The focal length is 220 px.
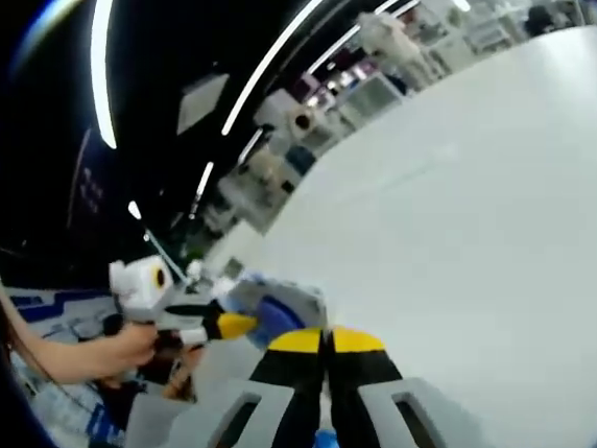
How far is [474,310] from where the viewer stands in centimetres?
12.8

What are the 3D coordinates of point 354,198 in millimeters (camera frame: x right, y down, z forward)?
(122, -56, 474)

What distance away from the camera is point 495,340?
0.095 meters

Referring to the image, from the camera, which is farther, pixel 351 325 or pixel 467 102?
pixel 467 102

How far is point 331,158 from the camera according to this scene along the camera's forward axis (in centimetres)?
97.1

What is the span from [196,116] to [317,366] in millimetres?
3874

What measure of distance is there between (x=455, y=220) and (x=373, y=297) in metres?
0.132

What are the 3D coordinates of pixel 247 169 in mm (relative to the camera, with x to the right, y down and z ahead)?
(-1245, -1313, 5201)

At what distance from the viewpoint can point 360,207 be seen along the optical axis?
0.422 m

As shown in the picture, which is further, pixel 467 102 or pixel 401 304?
pixel 467 102

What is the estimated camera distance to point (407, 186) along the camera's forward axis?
1.104ft

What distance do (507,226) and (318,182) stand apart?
28.57 inches

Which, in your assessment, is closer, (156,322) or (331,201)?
(156,322)

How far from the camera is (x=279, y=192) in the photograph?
5159 millimetres

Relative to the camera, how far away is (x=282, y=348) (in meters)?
0.083

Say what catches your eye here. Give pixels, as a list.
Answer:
- bag [275,303]

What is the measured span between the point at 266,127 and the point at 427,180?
380.7cm

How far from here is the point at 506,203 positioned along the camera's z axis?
154mm
